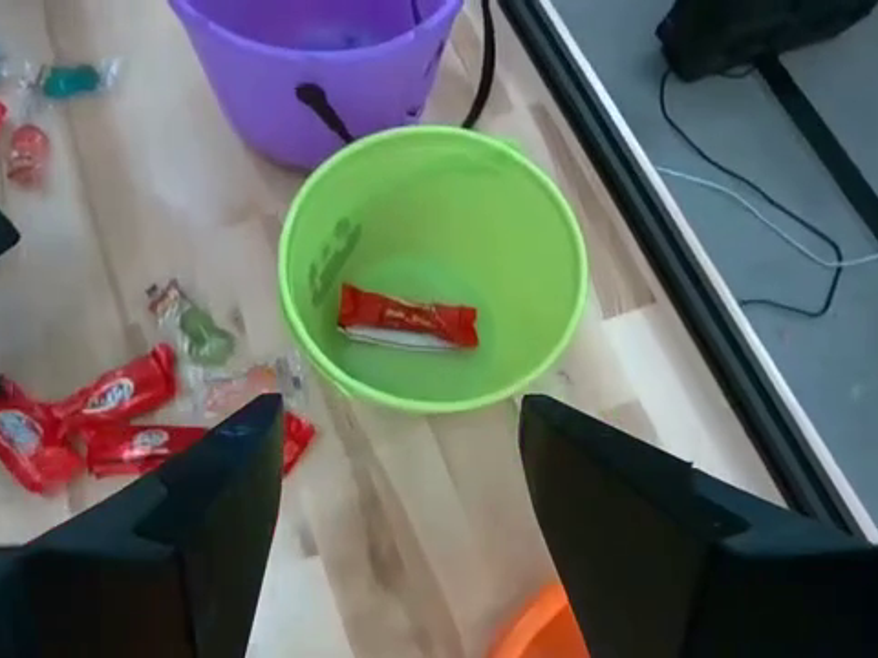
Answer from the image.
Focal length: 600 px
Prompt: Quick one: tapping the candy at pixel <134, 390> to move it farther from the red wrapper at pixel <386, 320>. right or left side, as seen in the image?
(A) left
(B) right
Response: B

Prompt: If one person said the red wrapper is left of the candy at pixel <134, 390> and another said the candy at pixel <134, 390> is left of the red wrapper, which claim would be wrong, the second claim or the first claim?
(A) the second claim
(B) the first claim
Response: B

